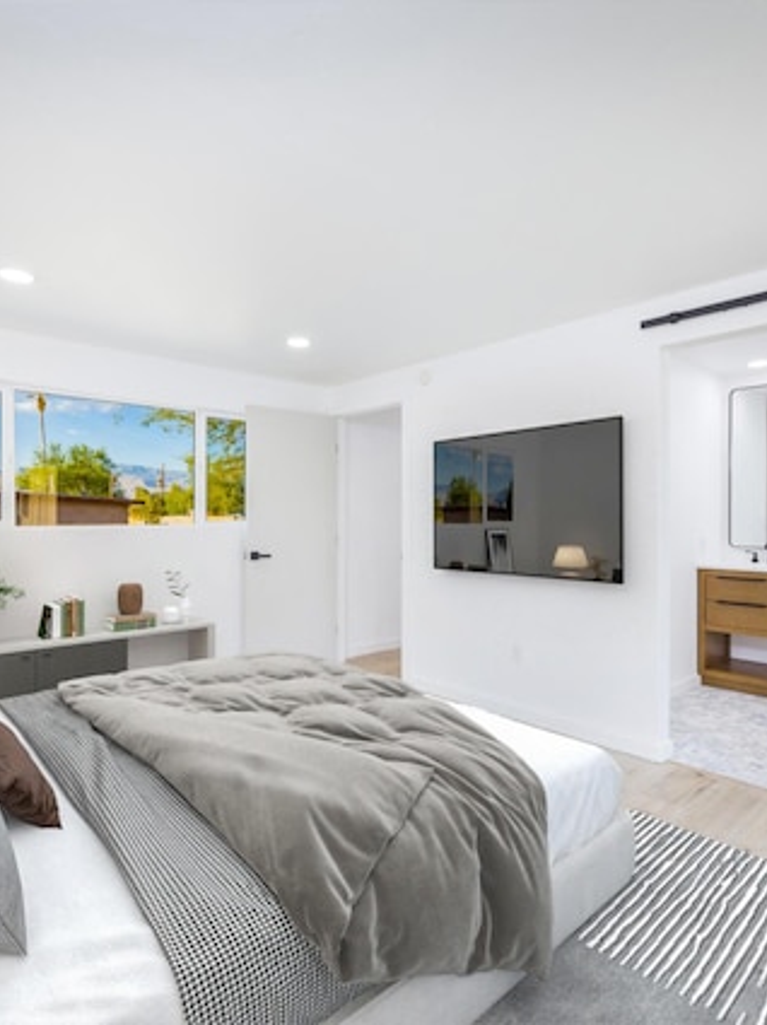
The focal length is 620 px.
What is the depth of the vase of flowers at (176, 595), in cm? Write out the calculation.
Edges: (177, 569), (178, 622)
True size: about 38.7 cm
Size in pixels = sqrt((178 - 177)^2 + (622 - 569)^2) = 53 px
Depth = focal length * true size / size in pixels = 620 * 38.7 / 53 = 452.7 cm
